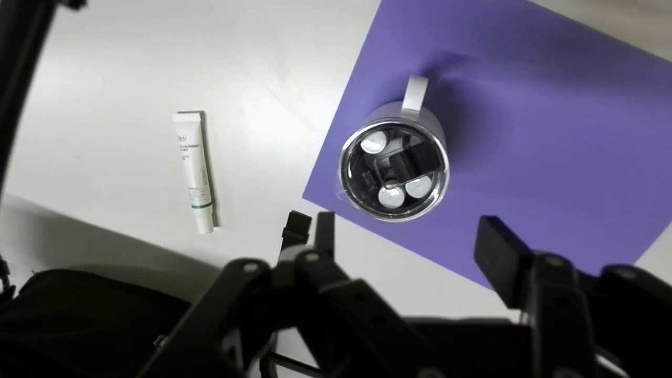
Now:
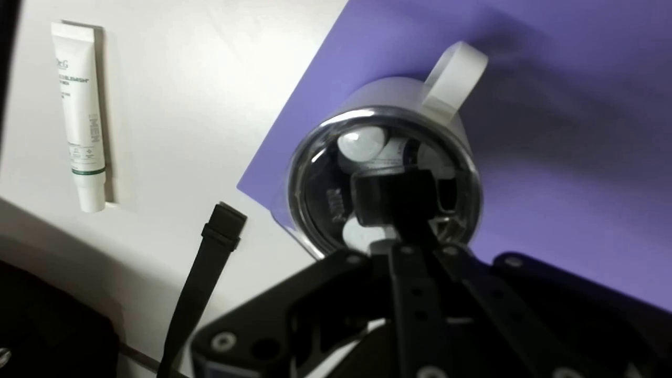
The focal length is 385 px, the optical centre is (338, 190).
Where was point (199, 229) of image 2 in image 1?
[280, 233]
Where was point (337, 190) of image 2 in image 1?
[368, 171]
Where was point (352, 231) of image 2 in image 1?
[383, 194]
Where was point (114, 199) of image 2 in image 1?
[219, 224]
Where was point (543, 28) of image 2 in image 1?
[476, 58]
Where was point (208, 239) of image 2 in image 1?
[287, 238]
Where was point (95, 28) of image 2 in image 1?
[200, 112]
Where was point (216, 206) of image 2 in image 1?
[290, 213]
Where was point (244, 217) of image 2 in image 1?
[310, 218]
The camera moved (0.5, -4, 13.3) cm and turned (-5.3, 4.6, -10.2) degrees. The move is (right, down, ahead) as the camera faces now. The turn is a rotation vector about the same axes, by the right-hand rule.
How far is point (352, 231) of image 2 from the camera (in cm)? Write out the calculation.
In image 1: (383, 194)
Lens distortion: small
Corrected for the turn = (383, 194) rotated by (5.3, -4.6, 10.2) degrees = (354, 164)
Shift in y = 164 − 231 = -67 px
Pixels from centre = 164 − 190 = -26 px
Depth = (focal length × move down − pixels from centre × move ahead) / shift = (385 × (-4) − (-26) × 13.3) / (-67) = (-1540 − (-345.8)) / (-67) = -1194.2 / (-67) = 17.8 cm
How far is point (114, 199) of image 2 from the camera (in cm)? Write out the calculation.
In image 1: (219, 224)
Lens distortion: small
Corrected for the turn = (219, 224) rotated by (5.3, -4.6, 10.2) degrees = (183, 164)
Shift in x = 183 − 114 = 69 px
Pixels from centre = 183 − 338 = -155 px
Depth = (focal length × move right − pixels from centre × move ahead) / shift = (385 × 0.5 − (-155) × 13.3) / 69 = (192.5 − (-2061.5)) / 69 = 2254 / 69 = 32.7 cm
